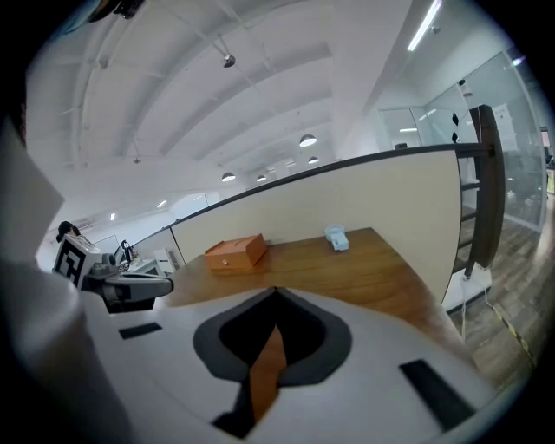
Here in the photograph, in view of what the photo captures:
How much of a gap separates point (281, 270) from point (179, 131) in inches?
159.93

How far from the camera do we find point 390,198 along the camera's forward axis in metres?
0.41

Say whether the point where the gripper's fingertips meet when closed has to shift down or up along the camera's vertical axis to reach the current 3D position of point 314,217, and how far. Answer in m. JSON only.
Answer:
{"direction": "up", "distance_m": 0.077}

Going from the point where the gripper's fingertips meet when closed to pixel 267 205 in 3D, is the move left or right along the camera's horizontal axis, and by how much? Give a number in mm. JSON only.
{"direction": "left", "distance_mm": 48}

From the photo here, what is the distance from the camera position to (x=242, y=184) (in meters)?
6.44

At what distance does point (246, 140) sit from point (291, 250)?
4599 mm

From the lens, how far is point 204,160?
417.3 cm

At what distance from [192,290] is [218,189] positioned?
20.896ft

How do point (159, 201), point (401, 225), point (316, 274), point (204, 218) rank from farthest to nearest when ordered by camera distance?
point (159, 201) > point (204, 218) > point (401, 225) > point (316, 274)

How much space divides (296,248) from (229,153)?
5027mm

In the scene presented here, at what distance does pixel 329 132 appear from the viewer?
4.41 m

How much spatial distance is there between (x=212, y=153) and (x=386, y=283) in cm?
511.9

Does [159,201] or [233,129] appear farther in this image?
[159,201]

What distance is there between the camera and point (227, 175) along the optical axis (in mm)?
4372

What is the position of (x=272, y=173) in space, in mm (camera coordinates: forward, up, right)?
(6458, 2536, -365)

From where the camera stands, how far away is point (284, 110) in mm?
3007

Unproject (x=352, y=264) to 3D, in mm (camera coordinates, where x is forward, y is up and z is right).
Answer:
(302, -105, 186)

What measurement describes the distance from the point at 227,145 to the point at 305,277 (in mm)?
4764

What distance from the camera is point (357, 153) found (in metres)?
3.23

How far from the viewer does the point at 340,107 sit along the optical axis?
2584 millimetres

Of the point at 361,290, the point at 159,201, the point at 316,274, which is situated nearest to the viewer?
the point at 361,290

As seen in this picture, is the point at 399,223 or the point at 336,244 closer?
the point at 336,244

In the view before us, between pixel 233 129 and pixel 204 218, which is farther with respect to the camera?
pixel 233 129

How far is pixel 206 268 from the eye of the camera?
55.4 centimetres

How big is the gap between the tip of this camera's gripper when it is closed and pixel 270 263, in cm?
35.1

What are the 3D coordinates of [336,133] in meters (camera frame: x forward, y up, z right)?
(3.778, 3.075, 1.963)

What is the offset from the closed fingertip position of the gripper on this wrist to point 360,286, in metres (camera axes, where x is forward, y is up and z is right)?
(0.118, -0.075, 0.169)
